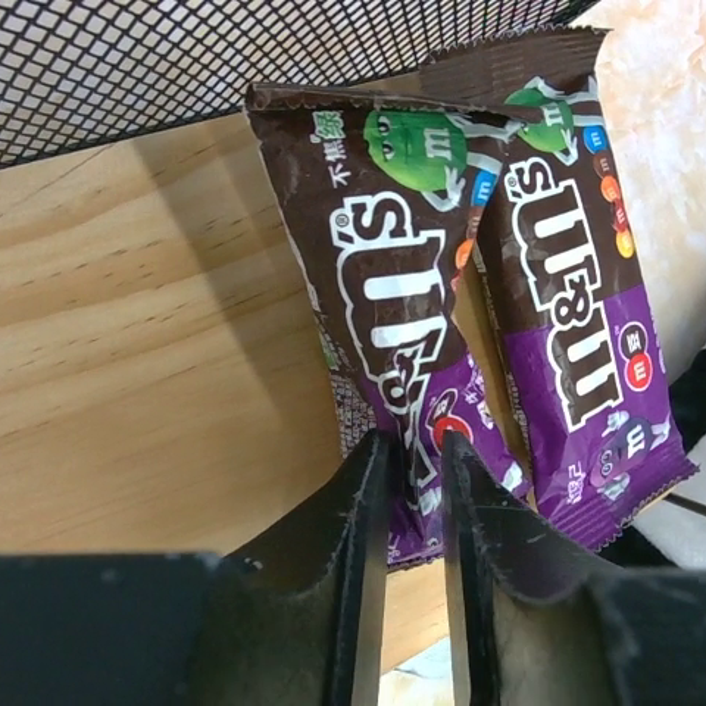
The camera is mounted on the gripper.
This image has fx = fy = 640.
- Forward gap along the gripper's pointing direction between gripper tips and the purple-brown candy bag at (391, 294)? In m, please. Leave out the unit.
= 0.008
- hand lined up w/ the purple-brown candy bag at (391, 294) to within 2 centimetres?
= No
